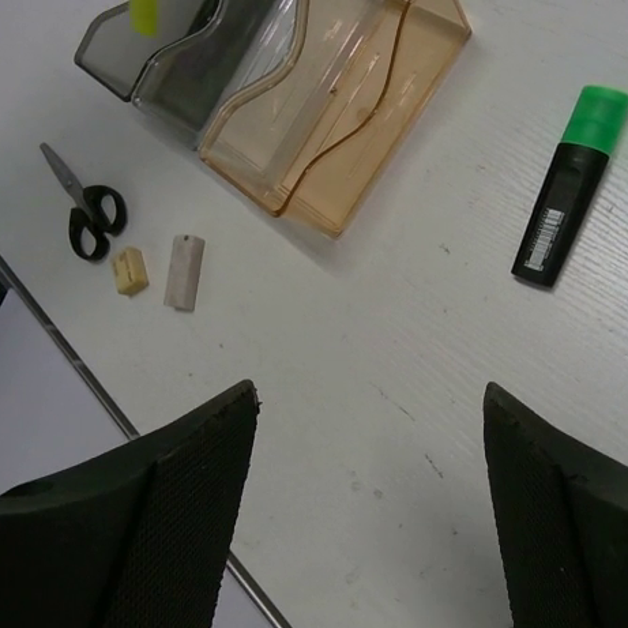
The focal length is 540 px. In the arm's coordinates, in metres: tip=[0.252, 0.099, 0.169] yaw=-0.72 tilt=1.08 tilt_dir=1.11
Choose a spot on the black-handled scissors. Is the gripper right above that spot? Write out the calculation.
Black-handled scissors: at (89, 217)
Spot straight below the gripper: (503, 402)
Error right in the image ≈ -0.350 m
Error up in the image ≈ 0.155 m
Image right, in the arm's axes = (cos(yaw), sin(yaw)) = (cos(-0.72), sin(-0.72)) = (0.752, -0.659)
Image up, in the arm's axes = (-sin(yaw), cos(yaw)) = (0.659, 0.752)
Move = error right · image right + error up · image up = -0.350 · (0.752, -0.659) + 0.155 · (0.659, 0.752) = (-0.161, 0.347) m
Goal = tip + move = (0.252, 0.099) + (-0.161, 0.347) = (0.091, 0.446) m
Distance to move = √((-0.161)² + 0.347²) = 0.383 m
Lined up (within 0.02 m)? 0.383 ≥ 0.02, so no
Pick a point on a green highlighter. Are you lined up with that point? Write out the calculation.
Green highlighter: at (595, 126)
Spot straight below the gripper: (503, 402)
Error right in the image ≈ 0.054 m
Error up in the image ≈ 0.138 m
Image right, in the arm's axes = (cos(yaw), sin(yaw)) = (cos(-0.72), sin(-0.72)) = (0.752, -0.659)
Image up, in the arm's axes = (-sin(yaw), cos(yaw)) = (0.659, 0.752)
Move = error right · image right + error up · image up = 0.054 · (0.752, -0.659) + 0.138 · (0.659, 0.752) = (0.132, 0.068) m
Goal = tip + move = (0.252, 0.099) + (0.132, 0.068) = (0.384, 0.167) m
Distance to move = √(0.132² + 0.068²) = 0.148 m
Lined up (within 0.02 m)? 0.148 ≥ 0.02, so no
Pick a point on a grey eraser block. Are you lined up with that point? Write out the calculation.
Grey eraser block: at (187, 258)
Spot straight below the gripper: (503, 402)
Error right in the image ≈ -0.229 m
Error up in the image ≈ 0.104 m
Image right, in the arm's axes = (cos(yaw), sin(yaw)) = (cos(-0.72), sin(-0.72)) = (0.752, -0.659)
Image up, in the arm's axes = (-sin(yaw), cos(yaw)) = (0.659, 0.752)
Move = error right · image right + error up · image up = -0.229 · (0.752, -0.659) + 0.104 · (0.659, 0.752) = (-0.104, 0.229) m
Goal = tip + move = (0.252, 0.099) + (-0.104, 0.229) = (0.148, 0.328) m
Distance to move = √((-0.104)² + 0.229²) = 0.252 m
Lined up (within 0.02 m)? 0.252 ≥ 0.02, so no
